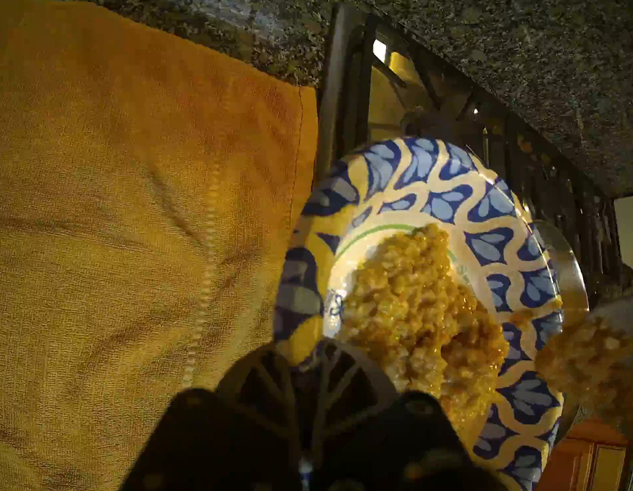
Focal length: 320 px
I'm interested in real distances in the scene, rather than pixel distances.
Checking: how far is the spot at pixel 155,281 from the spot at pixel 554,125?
I get 79.3 cm.
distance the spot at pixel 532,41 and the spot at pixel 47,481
Estimated: 75.6 cm.
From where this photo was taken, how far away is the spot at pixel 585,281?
Its depth is about 60.2 cm.
